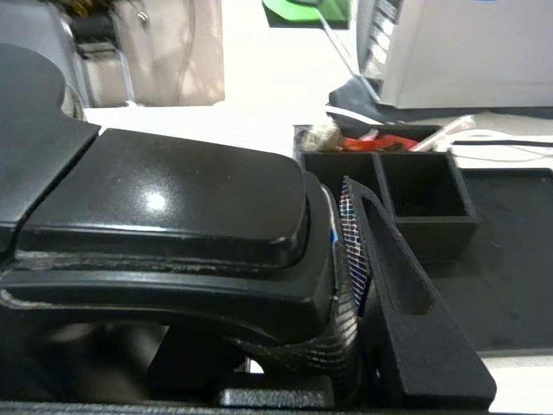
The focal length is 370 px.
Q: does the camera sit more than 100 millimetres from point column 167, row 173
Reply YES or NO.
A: NO
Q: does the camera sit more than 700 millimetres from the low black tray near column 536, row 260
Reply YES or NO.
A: NO
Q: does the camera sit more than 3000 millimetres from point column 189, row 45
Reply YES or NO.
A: NO
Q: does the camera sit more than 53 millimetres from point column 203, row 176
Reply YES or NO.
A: YES
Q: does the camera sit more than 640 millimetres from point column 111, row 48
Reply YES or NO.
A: YES
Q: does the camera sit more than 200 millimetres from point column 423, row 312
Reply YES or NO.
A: NO
